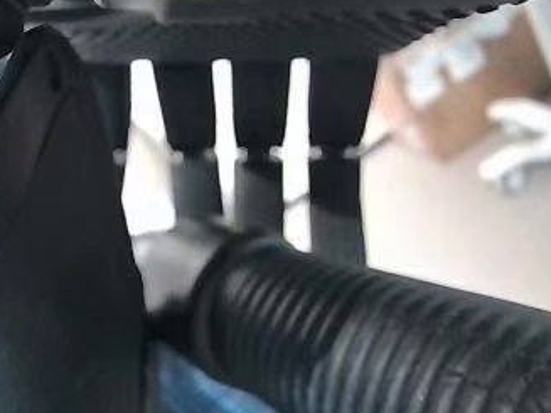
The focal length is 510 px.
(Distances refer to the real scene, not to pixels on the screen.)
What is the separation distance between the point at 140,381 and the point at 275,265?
0.031m

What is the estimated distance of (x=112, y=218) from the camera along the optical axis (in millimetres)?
73

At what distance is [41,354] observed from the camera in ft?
0.206

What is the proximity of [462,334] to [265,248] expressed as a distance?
0.116 feet

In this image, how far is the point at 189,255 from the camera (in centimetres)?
9.1

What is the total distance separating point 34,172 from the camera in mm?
57

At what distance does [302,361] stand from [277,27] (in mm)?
52

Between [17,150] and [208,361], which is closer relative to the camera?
[17,150]

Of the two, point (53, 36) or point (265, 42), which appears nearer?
point (53, 36)

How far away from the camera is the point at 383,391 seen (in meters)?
0.065

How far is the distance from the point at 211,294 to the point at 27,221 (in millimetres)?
36

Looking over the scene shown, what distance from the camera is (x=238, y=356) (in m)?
0.079

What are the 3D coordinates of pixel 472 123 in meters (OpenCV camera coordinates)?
(0.481, -0.204, 1.376)

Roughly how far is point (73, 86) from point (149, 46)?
32 millimetres

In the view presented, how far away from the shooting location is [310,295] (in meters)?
0.077

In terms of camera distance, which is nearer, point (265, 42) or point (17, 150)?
point (17, 150)

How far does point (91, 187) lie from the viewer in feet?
0.222

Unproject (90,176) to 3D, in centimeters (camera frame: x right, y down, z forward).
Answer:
(-2.5, -0.4, 6.7)

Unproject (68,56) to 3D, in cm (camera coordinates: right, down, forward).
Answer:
(-2.7, -2.0, 6.4)

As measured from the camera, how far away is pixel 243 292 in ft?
0.270
